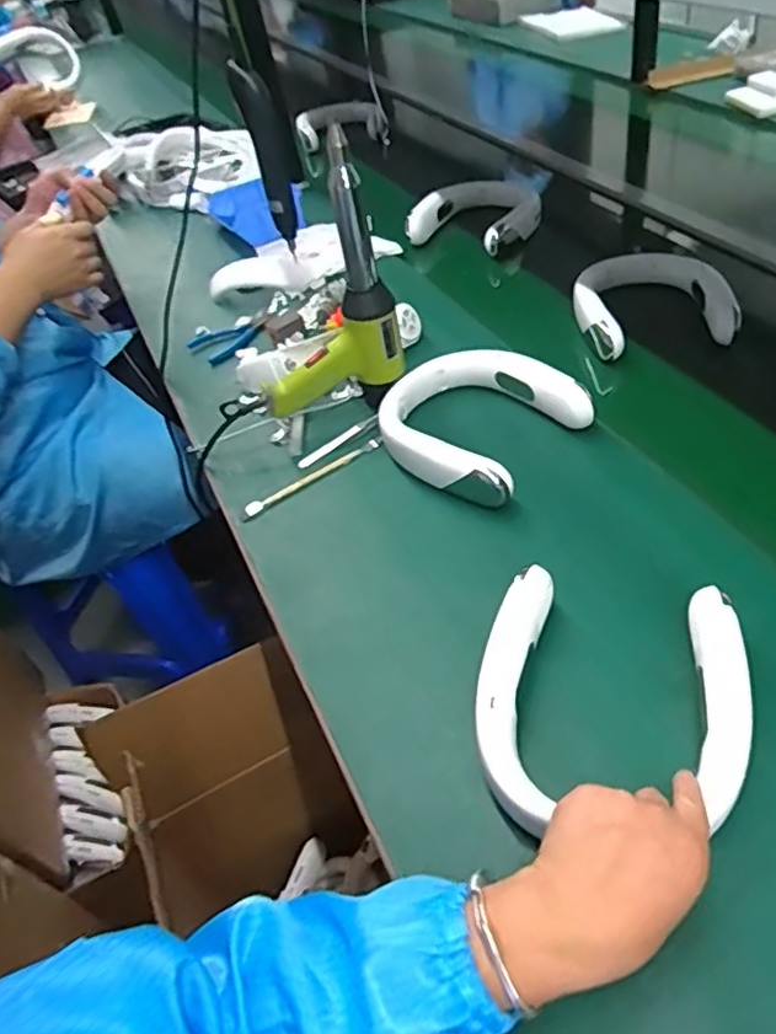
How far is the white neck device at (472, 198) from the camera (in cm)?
114.7
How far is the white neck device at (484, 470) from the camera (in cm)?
74.8
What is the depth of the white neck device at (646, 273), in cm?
91.1
